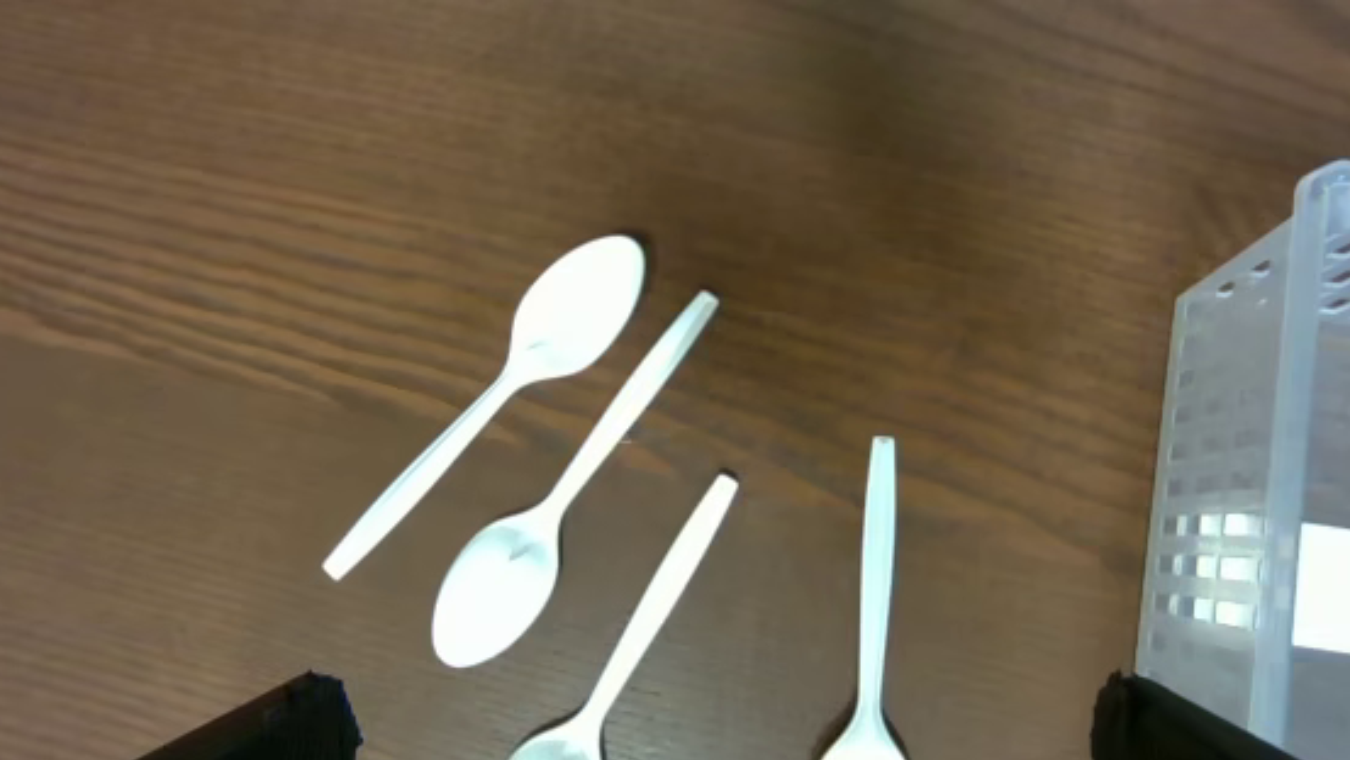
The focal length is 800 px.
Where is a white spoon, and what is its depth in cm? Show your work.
Pixel: (576, 305)
Endpoints: (325, 560), (638, 247)
Span in the image = sqrt((638 - 325)**2 + (560 - 247)**2) = 443 px
Real span ~ 16.7 cm
Distance from the camera = focal length * real span / span in the image = 800 * 16.7 / 443 = 30.2 cm
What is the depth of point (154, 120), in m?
0.318
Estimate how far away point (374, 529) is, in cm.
29.8
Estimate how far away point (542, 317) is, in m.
0.299
